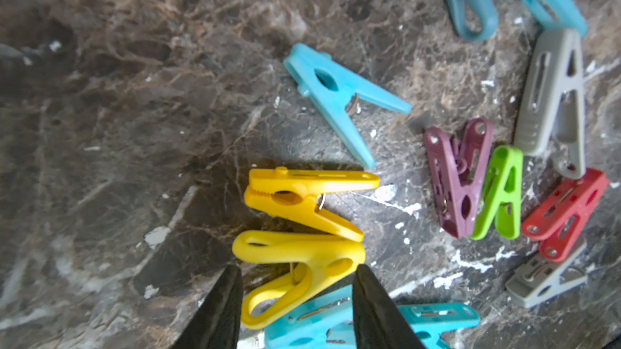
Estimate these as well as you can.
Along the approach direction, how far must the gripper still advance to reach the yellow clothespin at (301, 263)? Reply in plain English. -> Along where the gripper points, the separation between its tips and the yellow clothespin at (301, 263) is 0.4 inches.
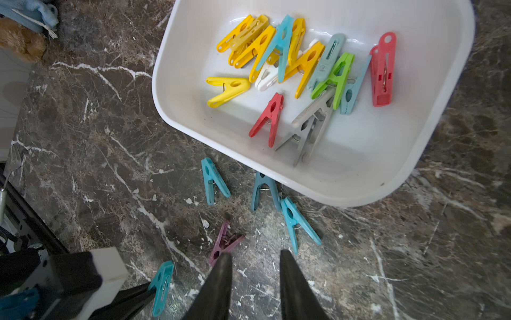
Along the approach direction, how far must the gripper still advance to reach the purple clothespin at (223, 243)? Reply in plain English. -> Along where the gripper points, the separation between its tips and the purple clothespin at (223, 243) is 3.7 inches.
